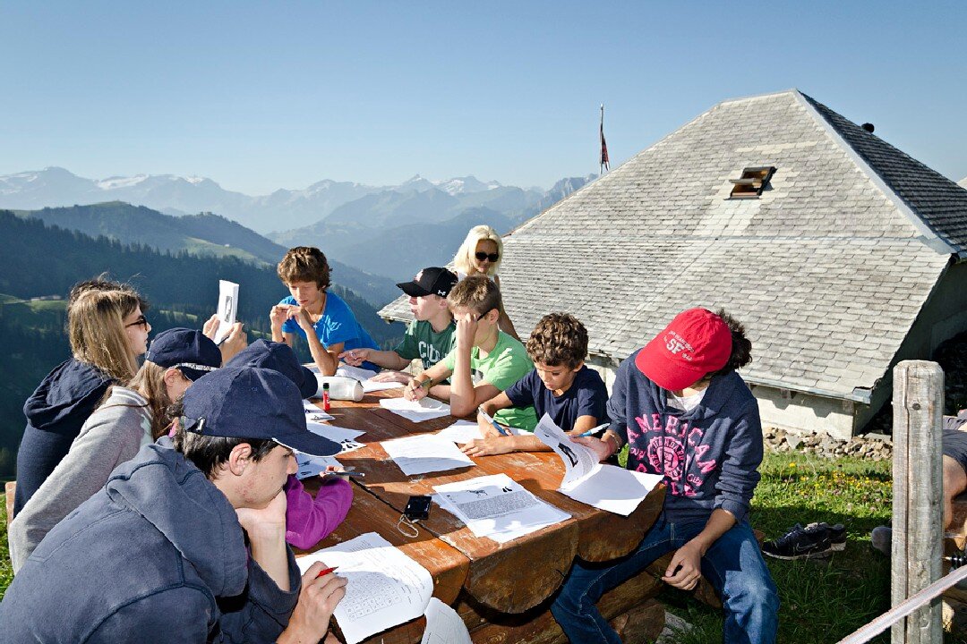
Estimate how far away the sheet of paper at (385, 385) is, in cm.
508.6
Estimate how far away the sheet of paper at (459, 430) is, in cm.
394.1
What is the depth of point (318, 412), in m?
4.281
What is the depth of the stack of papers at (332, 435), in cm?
387.9
